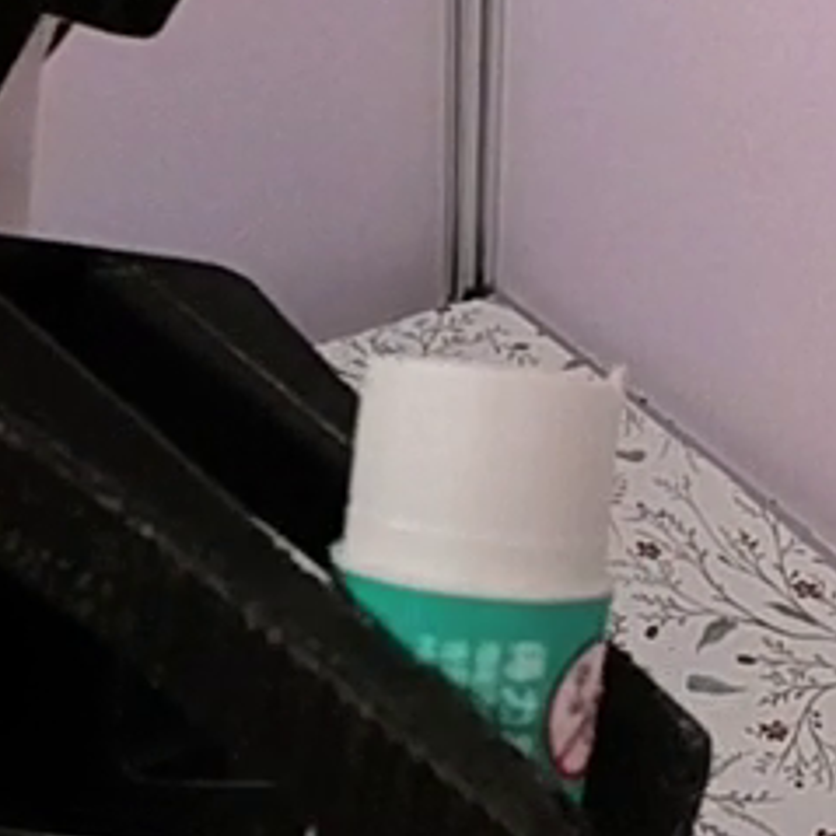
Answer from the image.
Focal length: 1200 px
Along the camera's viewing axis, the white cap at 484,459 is 3in out.
